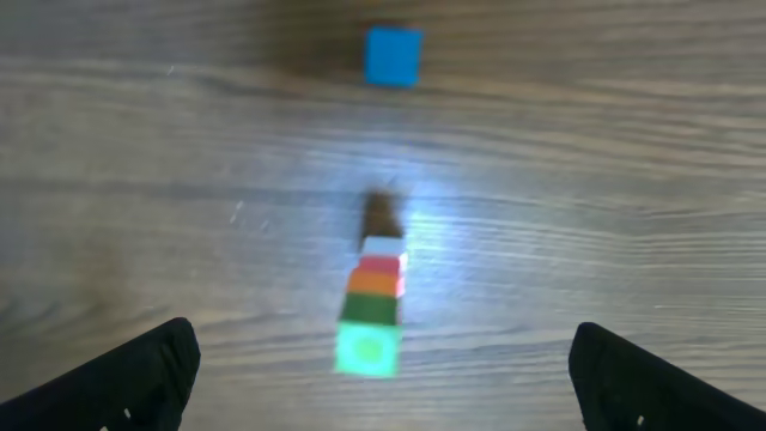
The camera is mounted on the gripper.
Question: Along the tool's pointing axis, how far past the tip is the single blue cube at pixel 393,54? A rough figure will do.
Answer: about 0.14 m

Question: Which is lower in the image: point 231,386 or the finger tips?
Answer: point 231,386

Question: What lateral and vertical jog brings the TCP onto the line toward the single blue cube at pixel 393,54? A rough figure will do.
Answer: right by 0.00 m, up by 0.05 m

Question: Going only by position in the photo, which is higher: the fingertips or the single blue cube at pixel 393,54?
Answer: the single blue cube at pixel 393,54

